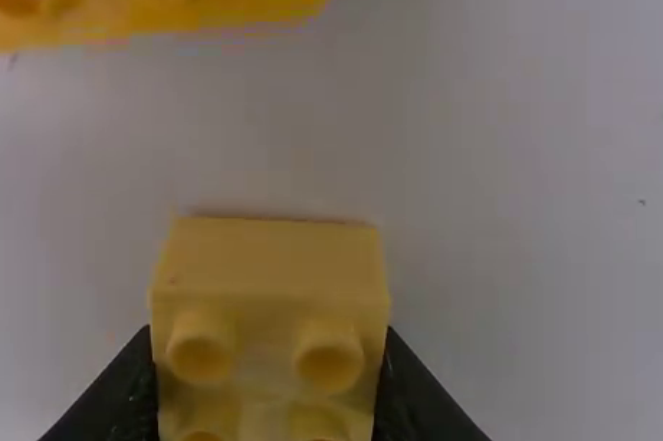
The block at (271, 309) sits 2 centimetres from the gripper's fingertips.
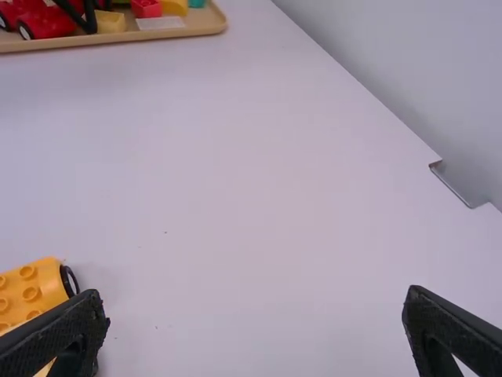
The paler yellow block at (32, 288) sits 17 centimetres from the gripper's fingertips.
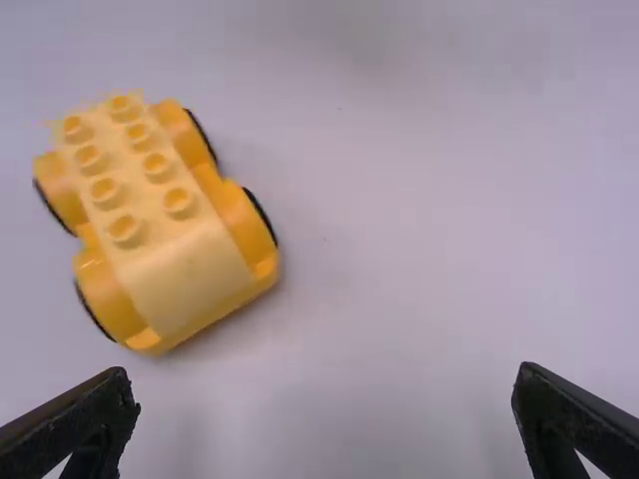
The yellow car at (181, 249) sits 6 centimetres from the gripper's fingertips.
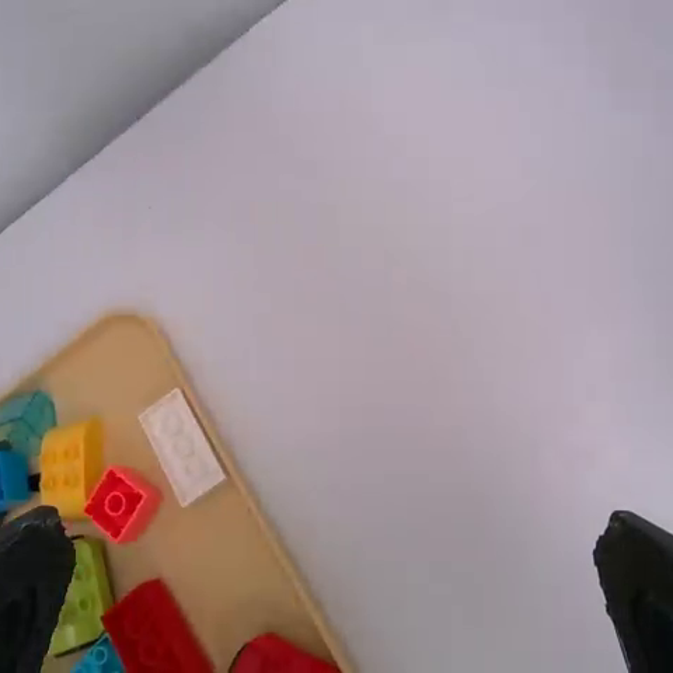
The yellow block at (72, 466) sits 29 centimetres from the gripper's fingertips.
